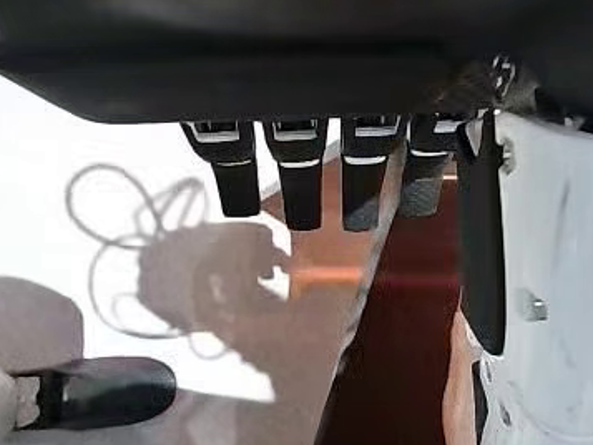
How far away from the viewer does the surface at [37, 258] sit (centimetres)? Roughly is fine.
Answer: 50 centimetres
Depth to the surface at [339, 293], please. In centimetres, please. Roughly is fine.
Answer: 57 centimetres
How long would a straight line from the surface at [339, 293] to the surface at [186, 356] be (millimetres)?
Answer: 171 millimetres
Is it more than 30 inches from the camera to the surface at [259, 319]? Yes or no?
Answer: No
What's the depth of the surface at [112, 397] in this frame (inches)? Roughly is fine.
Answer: 18 inches
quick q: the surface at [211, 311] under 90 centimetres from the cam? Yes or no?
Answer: Yes
